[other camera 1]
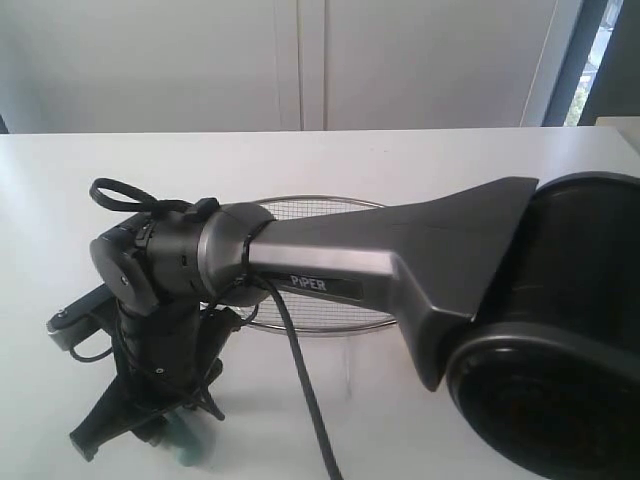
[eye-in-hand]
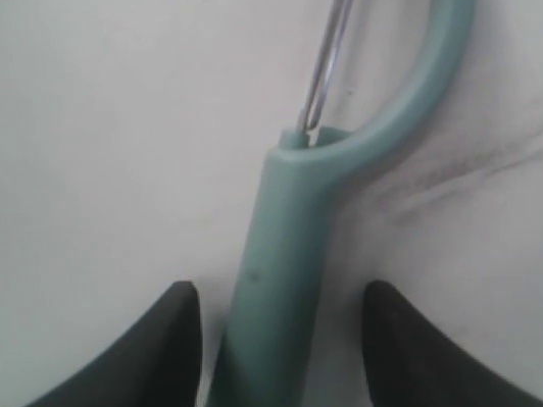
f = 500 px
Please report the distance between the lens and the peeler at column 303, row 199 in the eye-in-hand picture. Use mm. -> Its depth is about 103 mm.
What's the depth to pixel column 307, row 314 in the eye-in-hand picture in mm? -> Roughly 109 mm.
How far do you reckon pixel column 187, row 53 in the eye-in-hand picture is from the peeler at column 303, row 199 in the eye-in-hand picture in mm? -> approx 43 mm
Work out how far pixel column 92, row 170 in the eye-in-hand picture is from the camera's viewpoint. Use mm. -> 121 mm, roughly.
